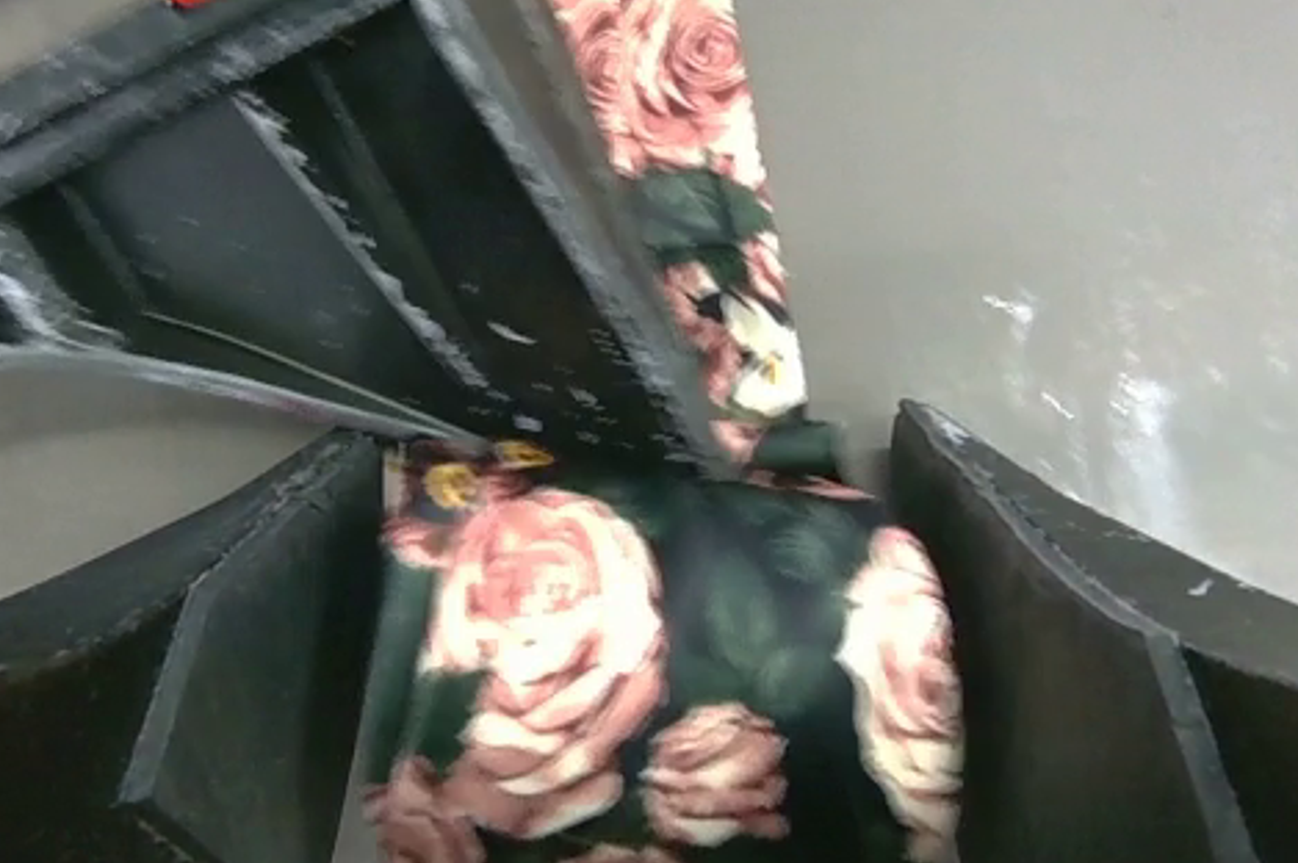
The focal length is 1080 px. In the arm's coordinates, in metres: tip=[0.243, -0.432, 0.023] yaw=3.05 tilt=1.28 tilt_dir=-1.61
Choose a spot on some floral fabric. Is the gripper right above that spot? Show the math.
Floral fabric: at (665, 695)
Spot straight below the gripper: (641, 436)
Error right in the picture ~ 0.009 m
Error up in the picture ~ -0.035 m
Picture right, in the arm's axes = (cos(yaw), sin(yaw)) = (cos(3.05), sin(3.05)) = (-0.996, 0.091)
Picture up, in the arm's axes = (-sin(yaw), cos(yaw)) = (-0.091, -0.996)
Move = error right * picture right + error up * picture up = 0.009 * (-0.996, 0.091) + (-0.035) * (-0.091, -0.996) = (-0.006, 0.036) m
Target = tip + move = (0.243, -0.432) + (-0.006, 0.036) = (0.237, -0.396) m
Length of the move = sqrt((-0.006)**2 + 0.036**2) = 0.036 m
Lined up (within 0.02 m)? 0.036 >= 0.02, so no
